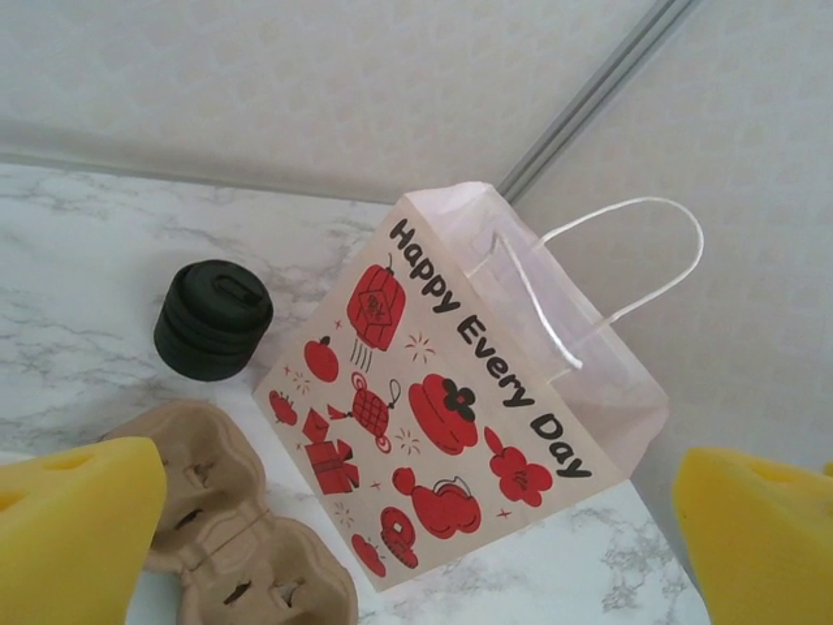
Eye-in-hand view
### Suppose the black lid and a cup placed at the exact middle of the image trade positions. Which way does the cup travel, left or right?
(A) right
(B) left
B

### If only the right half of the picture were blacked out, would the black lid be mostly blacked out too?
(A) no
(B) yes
A

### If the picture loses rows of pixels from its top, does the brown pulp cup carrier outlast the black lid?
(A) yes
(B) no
A

